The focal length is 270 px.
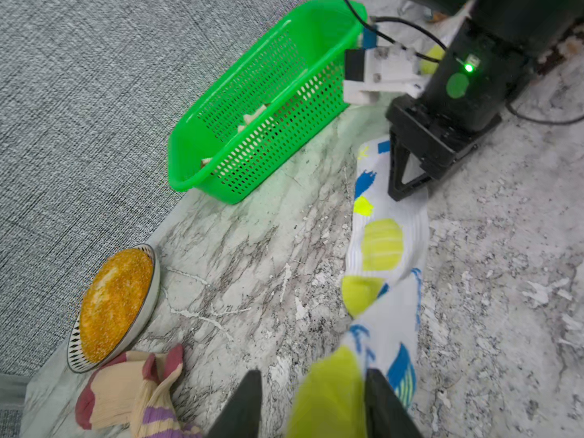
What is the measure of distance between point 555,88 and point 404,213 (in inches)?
7.17

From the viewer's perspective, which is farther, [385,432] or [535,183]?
[535,183]

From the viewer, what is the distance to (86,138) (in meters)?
0.541

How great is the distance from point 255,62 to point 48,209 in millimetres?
478

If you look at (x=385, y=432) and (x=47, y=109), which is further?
(x=47, y=109)

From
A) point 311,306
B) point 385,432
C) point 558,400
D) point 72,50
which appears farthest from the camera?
point 72,50

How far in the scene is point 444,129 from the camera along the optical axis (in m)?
0.206

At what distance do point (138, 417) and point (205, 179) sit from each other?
0.911 ft

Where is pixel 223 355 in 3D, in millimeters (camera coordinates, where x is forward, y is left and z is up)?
(313, 79, -149)

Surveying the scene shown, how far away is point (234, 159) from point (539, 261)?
36.5cm

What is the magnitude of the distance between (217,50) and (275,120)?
338 mm

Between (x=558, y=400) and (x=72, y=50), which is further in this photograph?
(x=72, y=50)

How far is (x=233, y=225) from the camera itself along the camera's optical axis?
0.433m

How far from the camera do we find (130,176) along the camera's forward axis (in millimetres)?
601

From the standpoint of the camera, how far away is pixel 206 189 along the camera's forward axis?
424 mm

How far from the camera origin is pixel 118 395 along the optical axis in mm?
346

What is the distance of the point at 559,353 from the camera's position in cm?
16.2

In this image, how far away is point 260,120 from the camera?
15.00 inches

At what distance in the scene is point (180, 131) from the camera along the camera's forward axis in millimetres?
556

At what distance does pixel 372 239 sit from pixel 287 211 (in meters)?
0.137

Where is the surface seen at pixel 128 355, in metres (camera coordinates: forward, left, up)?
(0.388, 0.230, -0.181)

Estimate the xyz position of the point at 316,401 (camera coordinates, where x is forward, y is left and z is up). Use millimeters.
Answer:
(90, -9, -59)

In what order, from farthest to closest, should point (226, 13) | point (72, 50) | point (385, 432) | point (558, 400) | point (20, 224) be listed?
1. point (226, 13)
2. point (20, 224)
3. point (72, 50)
4. point (558, 400)
5. point (385, 432)
